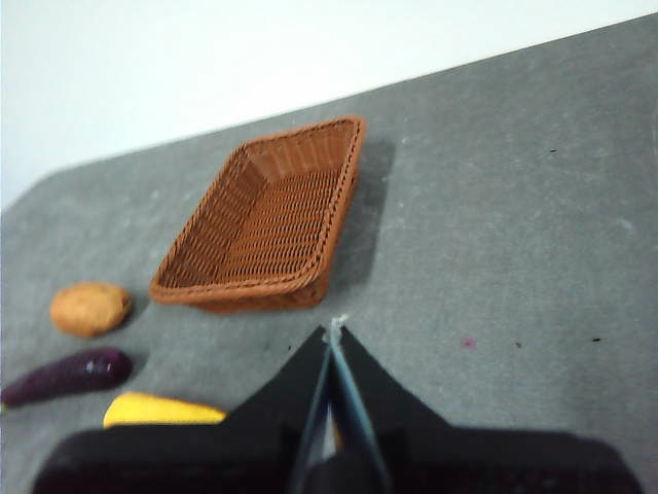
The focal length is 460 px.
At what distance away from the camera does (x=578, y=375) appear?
0.32 metres

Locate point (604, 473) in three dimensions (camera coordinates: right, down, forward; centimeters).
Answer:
(3.1, 2.7, 5.4)

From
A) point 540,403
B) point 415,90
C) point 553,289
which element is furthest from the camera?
point 415,90

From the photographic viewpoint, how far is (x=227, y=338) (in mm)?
455

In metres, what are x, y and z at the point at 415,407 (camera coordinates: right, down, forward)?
(0.015, 0.030, 0.087)

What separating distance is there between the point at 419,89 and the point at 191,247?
417mm

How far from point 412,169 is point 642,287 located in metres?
0.28

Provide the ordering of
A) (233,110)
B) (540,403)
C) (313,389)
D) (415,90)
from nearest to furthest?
1. (313,389)
2. (540,403)
3. (415,90)
4. (233,110)

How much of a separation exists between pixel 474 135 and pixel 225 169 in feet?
1.02

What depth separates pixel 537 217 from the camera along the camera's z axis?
1.415 ft

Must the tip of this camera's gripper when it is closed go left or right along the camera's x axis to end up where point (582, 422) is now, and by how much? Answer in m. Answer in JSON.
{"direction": "right", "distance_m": 0.156}

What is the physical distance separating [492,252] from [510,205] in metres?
0.06

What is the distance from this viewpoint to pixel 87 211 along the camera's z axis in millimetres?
775

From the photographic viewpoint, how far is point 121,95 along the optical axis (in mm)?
832

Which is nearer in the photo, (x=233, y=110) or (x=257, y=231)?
(x=257, y=231)

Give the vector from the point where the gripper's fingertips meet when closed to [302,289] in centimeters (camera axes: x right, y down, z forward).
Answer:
(-3.0, 1.3, 27.4)

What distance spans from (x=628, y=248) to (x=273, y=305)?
30.8 centimetres

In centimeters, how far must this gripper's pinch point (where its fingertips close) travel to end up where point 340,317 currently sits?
29.2

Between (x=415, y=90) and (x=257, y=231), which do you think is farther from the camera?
(x=415, y=90)

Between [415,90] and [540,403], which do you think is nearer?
[540,403]

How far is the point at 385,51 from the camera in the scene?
2.327 ft

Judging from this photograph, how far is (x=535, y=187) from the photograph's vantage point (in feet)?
1.51

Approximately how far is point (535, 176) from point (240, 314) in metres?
0.33

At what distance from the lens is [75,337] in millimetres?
535

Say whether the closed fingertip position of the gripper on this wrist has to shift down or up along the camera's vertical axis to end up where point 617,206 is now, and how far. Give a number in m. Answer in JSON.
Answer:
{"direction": "up", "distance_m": 0.060}

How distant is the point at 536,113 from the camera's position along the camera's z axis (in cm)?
55.0

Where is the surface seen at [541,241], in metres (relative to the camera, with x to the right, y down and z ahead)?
(0.180, -0.004, 0.409)
